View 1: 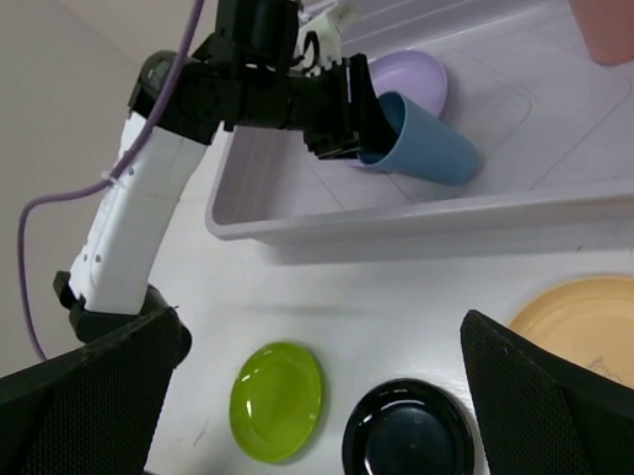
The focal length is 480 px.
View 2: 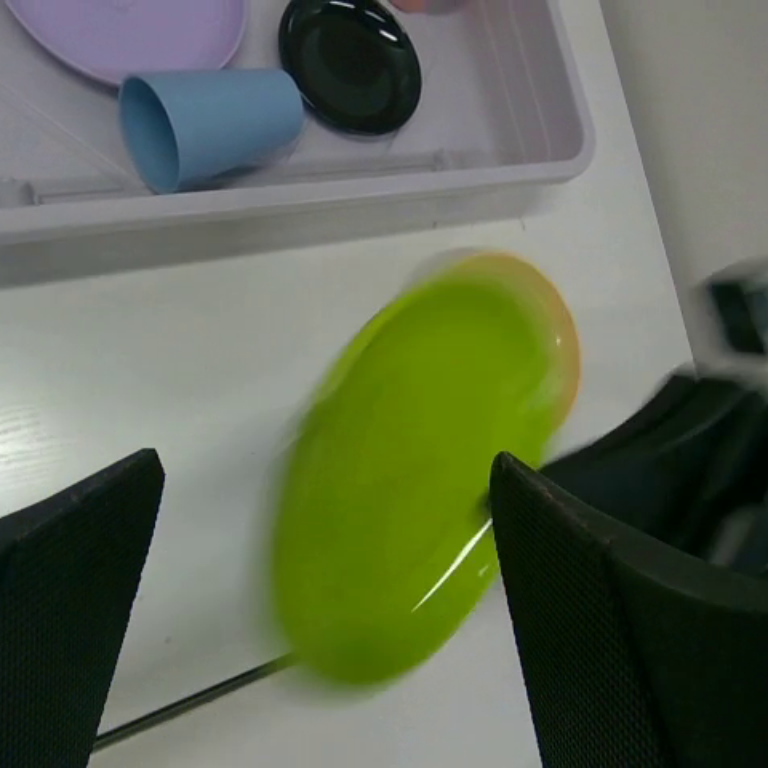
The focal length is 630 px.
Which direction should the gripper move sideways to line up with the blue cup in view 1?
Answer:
right
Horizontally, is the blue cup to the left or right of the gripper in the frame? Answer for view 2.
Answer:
left
